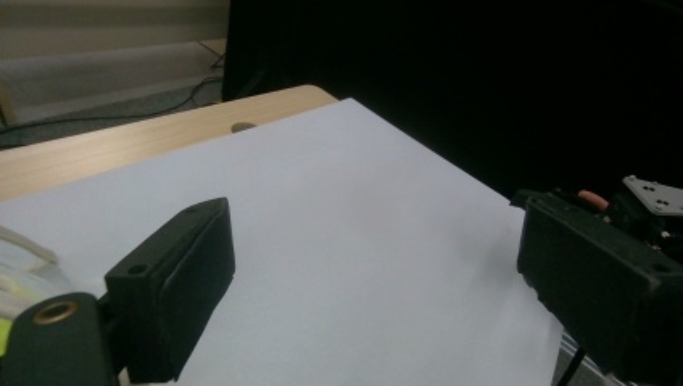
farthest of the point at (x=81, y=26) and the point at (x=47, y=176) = The point at (x=81, y=26).
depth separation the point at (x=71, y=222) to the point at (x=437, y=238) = 14.5 centimetres.
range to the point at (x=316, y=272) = 37.7 centimetres.
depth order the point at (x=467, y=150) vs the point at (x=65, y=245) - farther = The point at (x=467, y=150).
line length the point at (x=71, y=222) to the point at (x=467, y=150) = 104.9 centimetres.
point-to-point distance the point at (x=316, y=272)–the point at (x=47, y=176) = 31.9 centimetres.
